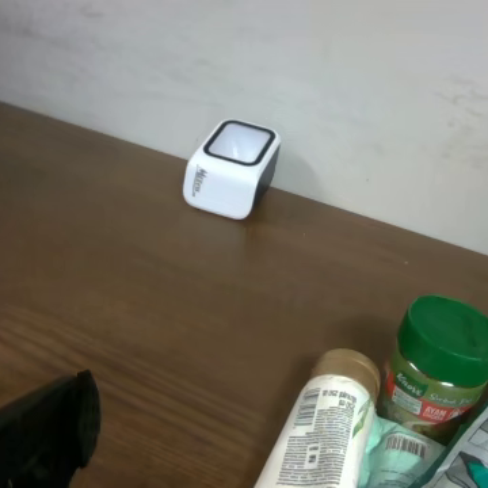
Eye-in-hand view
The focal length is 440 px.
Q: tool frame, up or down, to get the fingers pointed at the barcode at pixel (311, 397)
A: Down
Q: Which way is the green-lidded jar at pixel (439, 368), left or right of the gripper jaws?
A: Right
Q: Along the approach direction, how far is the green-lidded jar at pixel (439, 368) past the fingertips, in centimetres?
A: About 14 cm
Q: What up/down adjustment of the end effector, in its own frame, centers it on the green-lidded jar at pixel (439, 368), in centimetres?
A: 11 cm down
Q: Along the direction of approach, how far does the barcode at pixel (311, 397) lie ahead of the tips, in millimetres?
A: About 133 mm
